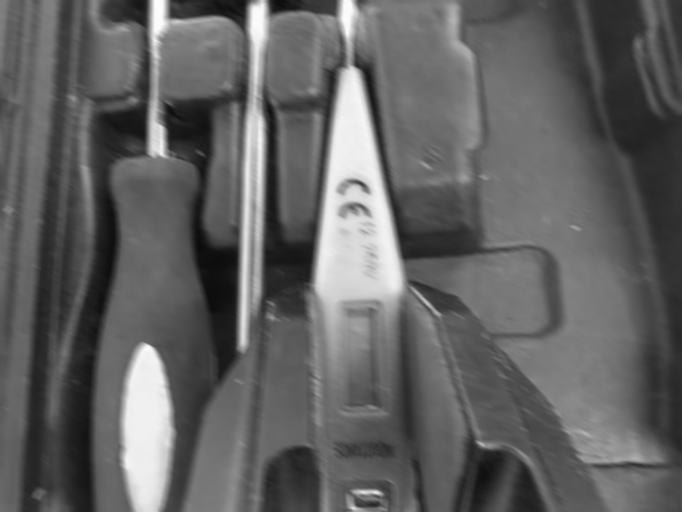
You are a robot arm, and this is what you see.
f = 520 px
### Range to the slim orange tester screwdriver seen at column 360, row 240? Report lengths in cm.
9.5 cm.

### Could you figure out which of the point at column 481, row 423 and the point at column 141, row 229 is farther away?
The point at column 141, row 229.

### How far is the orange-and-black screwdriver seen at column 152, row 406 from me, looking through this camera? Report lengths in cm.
9.0 cm.

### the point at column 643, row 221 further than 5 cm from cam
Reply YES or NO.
YES.

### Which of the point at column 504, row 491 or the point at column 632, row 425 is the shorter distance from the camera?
The point at column 504, row 491.

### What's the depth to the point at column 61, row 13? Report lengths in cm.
10.9 cm.

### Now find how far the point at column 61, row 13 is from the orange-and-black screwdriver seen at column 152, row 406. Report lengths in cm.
8.5 cm.

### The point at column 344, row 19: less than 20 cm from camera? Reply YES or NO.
YES.

